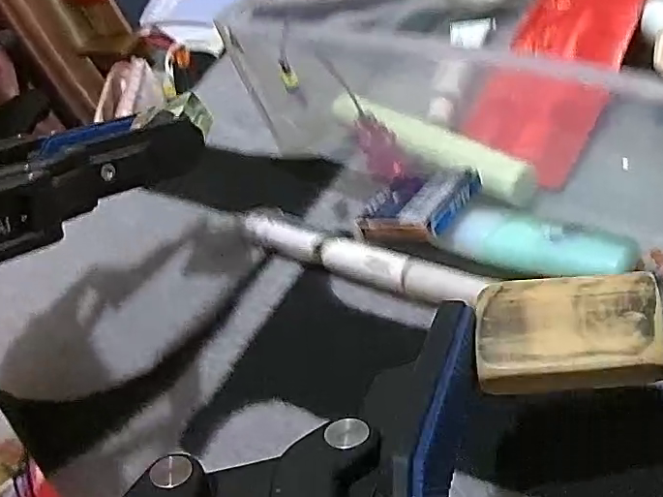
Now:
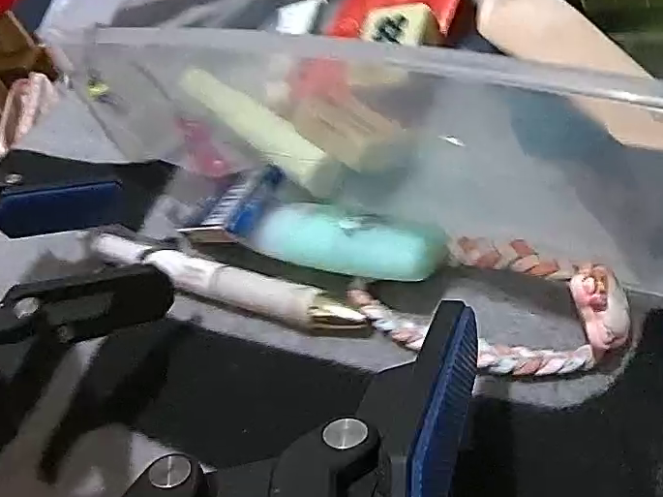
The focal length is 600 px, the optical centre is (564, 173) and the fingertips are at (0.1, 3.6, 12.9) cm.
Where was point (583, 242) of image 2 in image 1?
out of view
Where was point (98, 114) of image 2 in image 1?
[265, 106]
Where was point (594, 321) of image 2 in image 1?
out of view
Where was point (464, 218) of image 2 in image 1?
[652, 232]
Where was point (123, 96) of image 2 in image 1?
[307, 89]
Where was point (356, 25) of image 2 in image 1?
[538, 48]
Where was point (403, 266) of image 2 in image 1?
[605, 270]
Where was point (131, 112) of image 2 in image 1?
[308, 106]
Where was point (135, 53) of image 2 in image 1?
[317, 50]
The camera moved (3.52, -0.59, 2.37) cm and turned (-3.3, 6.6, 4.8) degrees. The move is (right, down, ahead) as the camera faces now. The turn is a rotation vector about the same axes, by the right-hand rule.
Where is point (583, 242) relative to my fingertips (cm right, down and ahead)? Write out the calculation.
Same point in image 1: out of view, so can't triangulate
Depth ≈ 14.5 cm
Right of the camera = (x - centre x) × depth / focal length = (583 - 564) × 14.5 / 600 = 0.5 cm
Down from the camera = (y - centre y) × depth / focal length = (242 - 173) × 14.5 / 600 = 1.7 cm
From the fingertips = (right, down, depth) - fingertips = (0.5, 1.7, 14.5) - (0.1, 3.6, 12.9) = (0.4, -1.9, 1.6) cm
Between the fingers? no
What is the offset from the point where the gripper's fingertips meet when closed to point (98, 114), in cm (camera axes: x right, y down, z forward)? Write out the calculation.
Same point in image 1: (265, 106)
Lens distortion: too large to triangulate
Depth ≈ 19.5 cm
Right of the camera ≈ -19.6 cm
Down from the camera ≈ -2.5 cm
From the fingertips = (right, down, depth) - fingertips = (-19.6, -2.5, 19.5) - (0.1, 3.6, 12.9) = (-19.7, -6.1, 6.6) cm
Between the fingers? no
